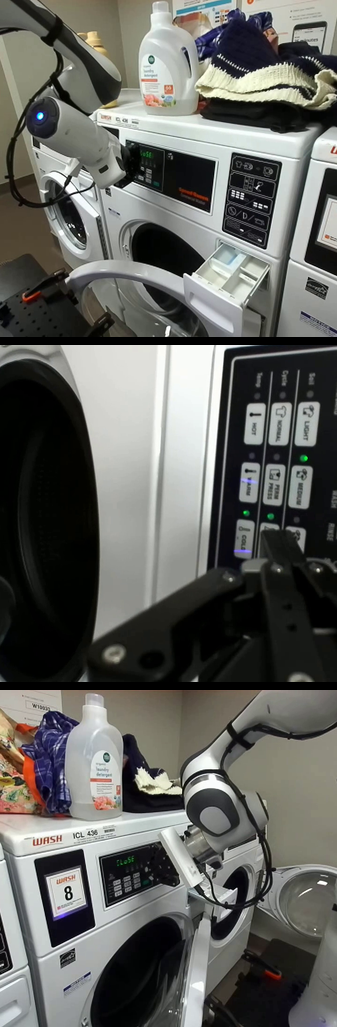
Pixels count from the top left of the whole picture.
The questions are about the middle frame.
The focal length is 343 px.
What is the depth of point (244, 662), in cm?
8.5
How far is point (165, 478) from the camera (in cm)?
25.8
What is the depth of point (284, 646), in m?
0.08
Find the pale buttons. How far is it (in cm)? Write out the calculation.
Position in the image: (273, 485)
Opposite edges: (271, 505), (275, 464)
Size in the image = √((275 - 271)² + (505 - 464)²) = 41 px
Actual size ≈ 2.5 cm
Distance = focal length × actual size / size in the image = 343 × 2.5 / 41 = 20.9 cm
